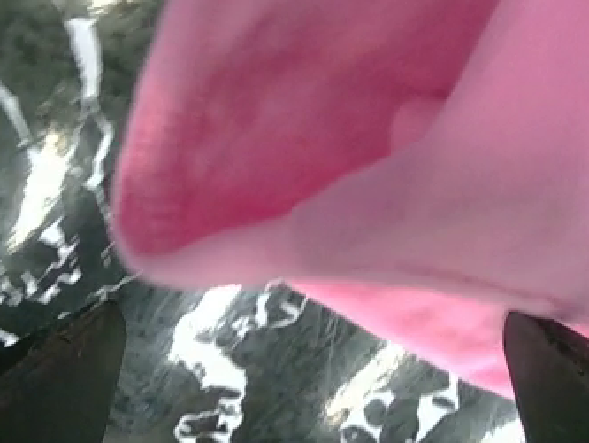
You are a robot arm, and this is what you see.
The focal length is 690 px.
the pink cloth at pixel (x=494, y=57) distance (gripper tips) - 0.07 m
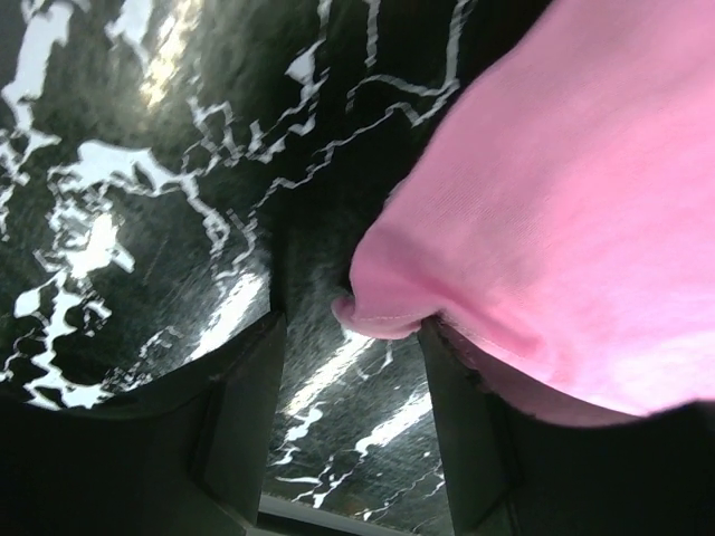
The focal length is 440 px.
the pink cloth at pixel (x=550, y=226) distance (gripper tips) - 0.07 m
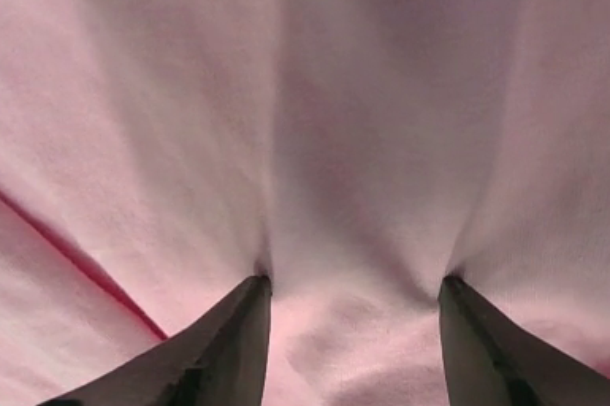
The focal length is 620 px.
the pink cloth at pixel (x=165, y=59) distance (gripper tips) - 0.07 m
